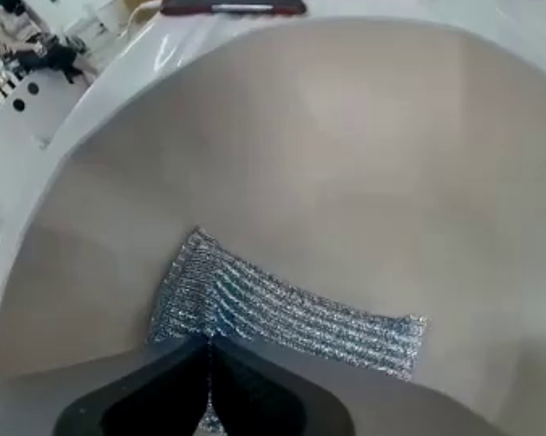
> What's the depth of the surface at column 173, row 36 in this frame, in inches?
About 7 in from the camera.
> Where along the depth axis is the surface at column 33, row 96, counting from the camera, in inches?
It's 47 in away.
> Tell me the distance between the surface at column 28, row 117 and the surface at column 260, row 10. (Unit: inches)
That's roughly 85 in.
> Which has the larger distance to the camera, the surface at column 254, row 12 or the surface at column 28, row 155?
The farther one is the surface at column 28, row 155.
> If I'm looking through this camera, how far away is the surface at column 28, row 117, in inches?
Maybe 47 in.
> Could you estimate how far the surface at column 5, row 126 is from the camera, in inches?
41 in from the camera.
